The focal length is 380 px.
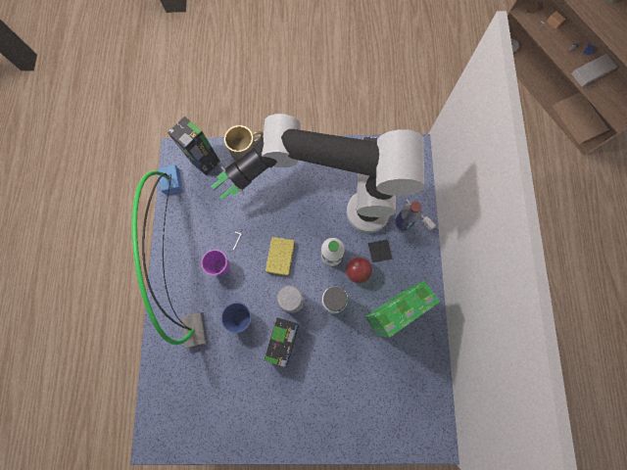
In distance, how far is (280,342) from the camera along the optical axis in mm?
1064

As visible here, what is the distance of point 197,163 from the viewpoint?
1.172 metres

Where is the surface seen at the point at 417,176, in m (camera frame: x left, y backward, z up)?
(-0.221, -0.800, 0.123)

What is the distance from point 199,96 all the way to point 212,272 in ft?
4.278

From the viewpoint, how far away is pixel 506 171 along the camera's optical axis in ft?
2.531

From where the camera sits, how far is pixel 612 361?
5.583ft

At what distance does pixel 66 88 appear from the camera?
6.845 ft

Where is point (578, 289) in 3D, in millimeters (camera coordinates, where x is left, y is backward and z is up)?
(-1249, -1780, -256)

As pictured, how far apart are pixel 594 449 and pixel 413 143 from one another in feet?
5.567

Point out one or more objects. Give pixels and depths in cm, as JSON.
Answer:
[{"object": "can", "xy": [290, 299], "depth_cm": 105.8}, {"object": "sponge", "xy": [280, 257], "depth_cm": 117.3}, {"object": "jar", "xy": [334, 300], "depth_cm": 102.9}, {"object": "box", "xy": [194, 145], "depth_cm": 109.7}]

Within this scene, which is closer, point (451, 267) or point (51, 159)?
point (451, 267)

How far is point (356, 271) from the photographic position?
1111 mm

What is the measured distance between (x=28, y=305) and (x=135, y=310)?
519 millimetres

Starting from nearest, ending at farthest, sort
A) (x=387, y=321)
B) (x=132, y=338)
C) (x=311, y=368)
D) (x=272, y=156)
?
(x=387, y=321) → (x=272, y=156) → (x=311, y=368) → (x=132, y=338)

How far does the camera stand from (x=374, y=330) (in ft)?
3.684

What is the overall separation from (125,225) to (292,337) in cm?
125.5

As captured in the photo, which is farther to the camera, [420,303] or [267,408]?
[267,408]

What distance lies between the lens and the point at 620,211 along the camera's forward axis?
6.122 feet
